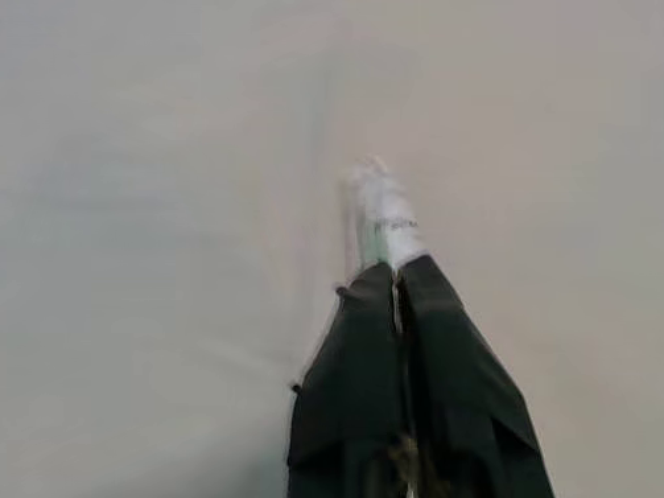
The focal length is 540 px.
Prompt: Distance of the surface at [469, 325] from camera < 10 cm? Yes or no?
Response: yes

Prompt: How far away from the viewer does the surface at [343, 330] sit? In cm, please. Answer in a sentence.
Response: Relative to the camera, the surface at [343, 330] sits at a depth of 7.4 cm.

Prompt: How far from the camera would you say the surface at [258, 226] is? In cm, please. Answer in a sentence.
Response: Looking through the camera, the surface at [258, 226] is about 21.2 cm away.

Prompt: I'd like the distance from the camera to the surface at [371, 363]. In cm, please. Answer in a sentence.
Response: Relative to the camera, the surface at [371, 363] sits at a depth of 6.9 cm.

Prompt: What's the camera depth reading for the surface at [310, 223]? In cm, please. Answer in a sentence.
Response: The depth of the surface at [310, 223] is 20.9 cm.

